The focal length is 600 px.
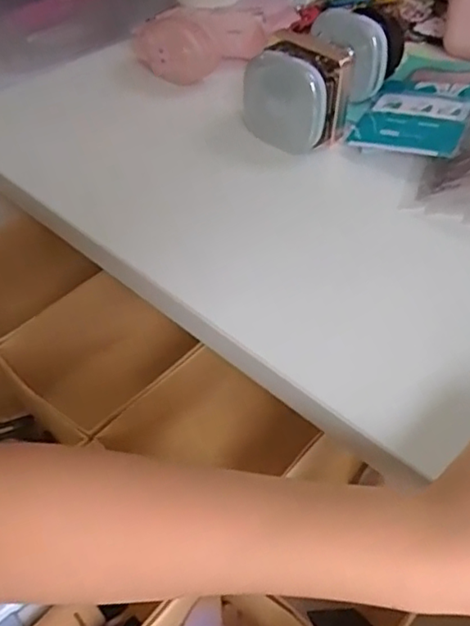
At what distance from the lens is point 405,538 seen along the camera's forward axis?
9.43 inches

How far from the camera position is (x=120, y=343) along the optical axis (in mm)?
578

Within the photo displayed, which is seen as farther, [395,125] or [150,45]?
[150,45]

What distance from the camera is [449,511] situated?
0.24 metres

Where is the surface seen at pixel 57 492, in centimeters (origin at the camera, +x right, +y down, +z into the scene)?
(-7.3, 7.4, 25.5)

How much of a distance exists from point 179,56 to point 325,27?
0.13 meters

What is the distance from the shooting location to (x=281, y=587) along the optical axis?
249mm

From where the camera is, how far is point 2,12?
686 millimetres

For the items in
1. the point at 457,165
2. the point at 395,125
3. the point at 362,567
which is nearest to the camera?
the point at 362,567

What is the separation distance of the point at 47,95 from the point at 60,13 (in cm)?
14.1

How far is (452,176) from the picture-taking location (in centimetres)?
43.8

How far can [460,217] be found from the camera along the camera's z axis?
428 millimetres

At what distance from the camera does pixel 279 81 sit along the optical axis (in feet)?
1.46

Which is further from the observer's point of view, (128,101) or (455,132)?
(128,101)

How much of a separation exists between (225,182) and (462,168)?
0.19m

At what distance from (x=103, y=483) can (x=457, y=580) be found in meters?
0.15

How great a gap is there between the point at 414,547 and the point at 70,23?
25.75 inches

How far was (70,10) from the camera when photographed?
0.66 meters

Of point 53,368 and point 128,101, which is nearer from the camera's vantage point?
point 53,368

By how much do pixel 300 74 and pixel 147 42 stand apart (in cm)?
19.9

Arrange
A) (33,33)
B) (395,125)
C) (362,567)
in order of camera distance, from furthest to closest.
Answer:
(33,33) > (395,125) > (362,567)

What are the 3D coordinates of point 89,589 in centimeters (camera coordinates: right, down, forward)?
(-6.3, 12.0, 26.8)

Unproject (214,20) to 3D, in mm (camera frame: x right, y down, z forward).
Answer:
(-19, -283, 570)
